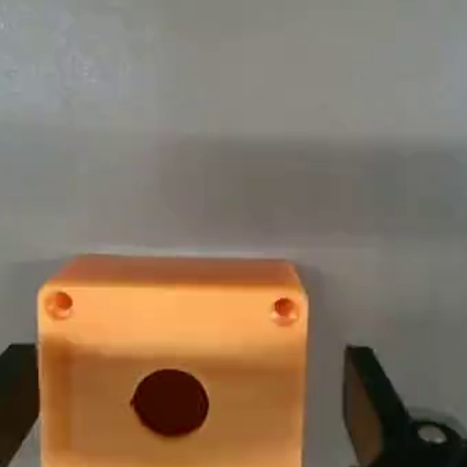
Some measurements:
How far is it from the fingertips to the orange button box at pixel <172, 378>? roughly 0.009 meters
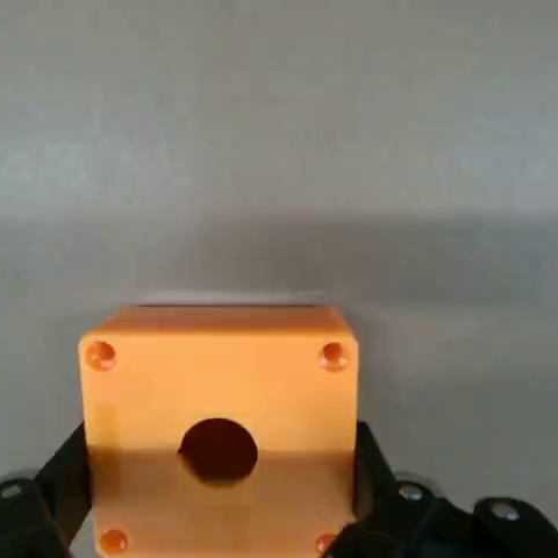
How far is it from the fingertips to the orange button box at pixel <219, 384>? roughly 0.042 meters
